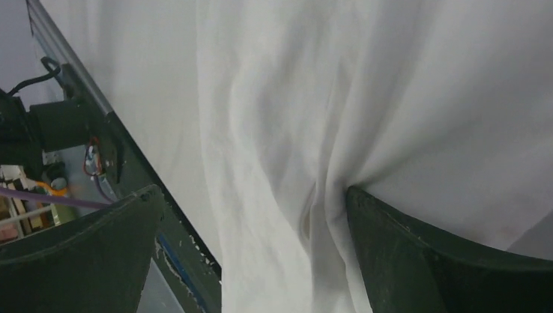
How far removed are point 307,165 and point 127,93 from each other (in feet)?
0.808

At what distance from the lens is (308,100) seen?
0.494 ft

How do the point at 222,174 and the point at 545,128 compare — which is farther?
the point at 222,174

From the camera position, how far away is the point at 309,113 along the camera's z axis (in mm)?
151

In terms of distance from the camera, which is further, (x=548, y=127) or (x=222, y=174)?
(x=222, y=174)

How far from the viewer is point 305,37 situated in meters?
0.142

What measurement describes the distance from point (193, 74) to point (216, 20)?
0.052 metres

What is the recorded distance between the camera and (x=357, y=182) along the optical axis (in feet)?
0.466

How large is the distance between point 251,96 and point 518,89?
0.116m

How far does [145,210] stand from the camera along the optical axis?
124 millimetres

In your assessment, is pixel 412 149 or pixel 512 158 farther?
pixel 412 149

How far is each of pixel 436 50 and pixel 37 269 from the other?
5.08 inches

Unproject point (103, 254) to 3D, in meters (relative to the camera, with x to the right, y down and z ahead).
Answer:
(-0.052, 0.029, 0.094)

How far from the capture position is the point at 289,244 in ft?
0.590

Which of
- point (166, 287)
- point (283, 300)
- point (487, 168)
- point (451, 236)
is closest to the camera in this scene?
point (451, 236)

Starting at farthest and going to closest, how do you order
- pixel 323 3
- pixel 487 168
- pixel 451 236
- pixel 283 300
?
pixel 283 300 > pixel 323 3 > pixel 487 168 > pixel 451 236

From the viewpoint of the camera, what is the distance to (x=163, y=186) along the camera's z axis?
1.064 ft

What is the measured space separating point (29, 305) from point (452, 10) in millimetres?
139

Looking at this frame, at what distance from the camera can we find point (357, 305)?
0.526ft

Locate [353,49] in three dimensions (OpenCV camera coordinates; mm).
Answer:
(30, -42, 127)

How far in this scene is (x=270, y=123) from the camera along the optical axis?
0.554 ft

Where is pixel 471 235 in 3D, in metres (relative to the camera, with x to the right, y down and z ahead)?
(0.071, 0.029, 0.118)

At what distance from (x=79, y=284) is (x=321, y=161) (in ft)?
0.339
